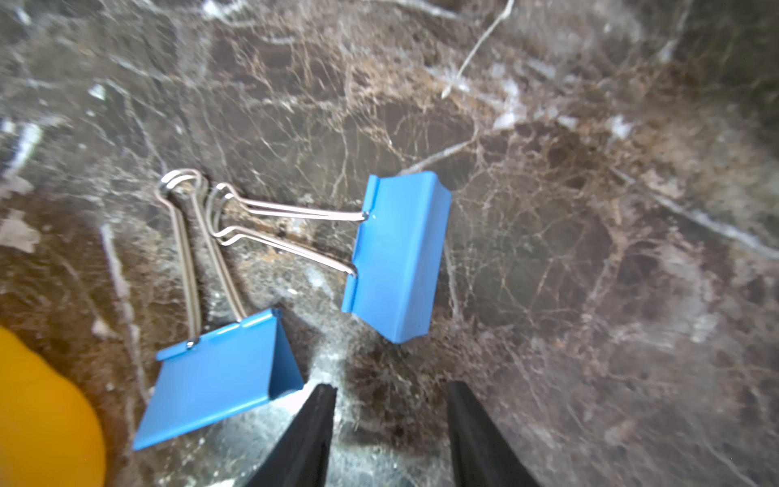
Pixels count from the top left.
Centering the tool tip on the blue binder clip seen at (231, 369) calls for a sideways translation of 5.7 cm to the left.
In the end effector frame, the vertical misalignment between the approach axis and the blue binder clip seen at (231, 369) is 0.5 cm up.
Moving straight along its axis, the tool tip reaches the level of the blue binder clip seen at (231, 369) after 0.7 cm.
